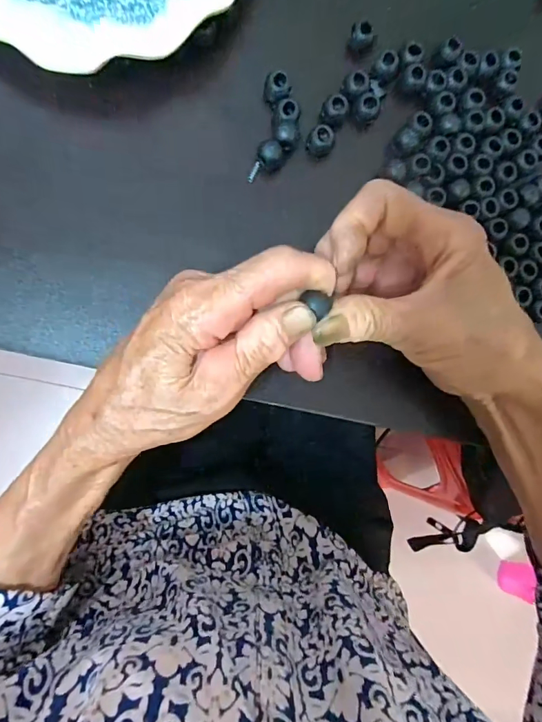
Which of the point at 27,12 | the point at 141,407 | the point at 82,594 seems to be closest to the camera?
the point at 141,407

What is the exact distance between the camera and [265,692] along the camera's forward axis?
197 mm

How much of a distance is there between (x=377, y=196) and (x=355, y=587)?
0.273 metres

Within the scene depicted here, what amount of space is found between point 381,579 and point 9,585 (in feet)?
1.011

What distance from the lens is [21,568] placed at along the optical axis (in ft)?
0.749

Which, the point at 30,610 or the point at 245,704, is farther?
the point at 30,610

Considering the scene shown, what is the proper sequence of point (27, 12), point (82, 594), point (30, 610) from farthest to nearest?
point (82, 594), point (30, 610), point (27, 12)

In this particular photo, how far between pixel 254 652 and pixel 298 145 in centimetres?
28.8

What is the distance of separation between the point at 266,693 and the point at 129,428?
0.461 ft

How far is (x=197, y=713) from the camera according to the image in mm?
178

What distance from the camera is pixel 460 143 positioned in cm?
25.5

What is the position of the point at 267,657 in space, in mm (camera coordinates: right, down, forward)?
(-2, 155, 219)

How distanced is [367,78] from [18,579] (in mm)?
346

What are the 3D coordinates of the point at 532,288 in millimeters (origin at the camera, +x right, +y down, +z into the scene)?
(160, -45, 257)

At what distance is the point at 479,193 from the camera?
25.4 centimetres

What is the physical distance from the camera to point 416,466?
897mm

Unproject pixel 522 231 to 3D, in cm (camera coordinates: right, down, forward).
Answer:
(15.5, -8.0, 25.8)

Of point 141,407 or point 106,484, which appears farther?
point 106,484

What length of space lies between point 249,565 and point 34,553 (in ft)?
0.510

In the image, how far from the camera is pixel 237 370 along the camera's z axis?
0.599ft

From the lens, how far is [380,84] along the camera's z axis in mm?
251

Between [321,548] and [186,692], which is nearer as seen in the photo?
[186,692]

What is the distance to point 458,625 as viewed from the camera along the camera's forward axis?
2.106 feet
